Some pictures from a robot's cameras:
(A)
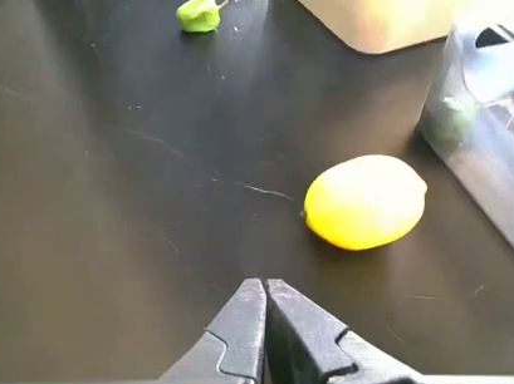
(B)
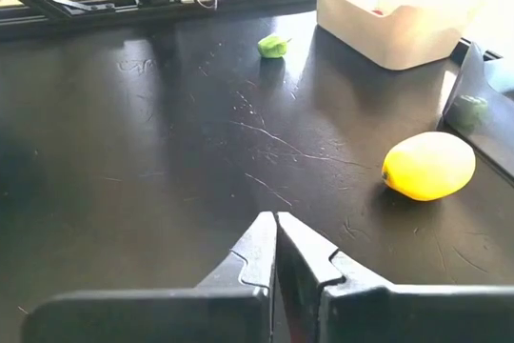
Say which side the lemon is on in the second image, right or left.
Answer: right
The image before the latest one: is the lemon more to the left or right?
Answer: right
